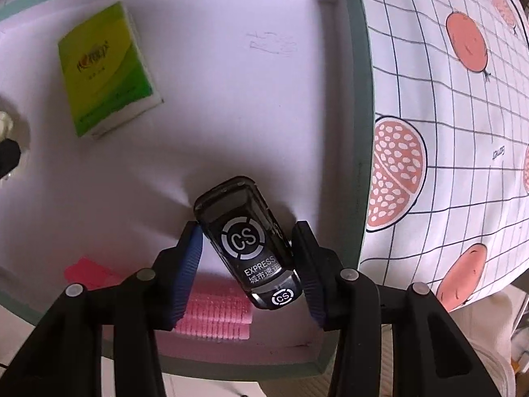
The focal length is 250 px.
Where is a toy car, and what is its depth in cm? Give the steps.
Position in the image: (251, 240)
Edges: (223, 262), (280, 228)
Size in pixels = √((280 - 223)² + (262 - 228)²) = 66 px
Actual size ≈ 3.0 cm
Distance = focal length × actual size / size in pixels = 250 × 3.0 / 66 = 11.4 cm
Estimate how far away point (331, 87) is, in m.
0.14
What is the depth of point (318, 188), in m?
0.14
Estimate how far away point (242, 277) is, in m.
0.10
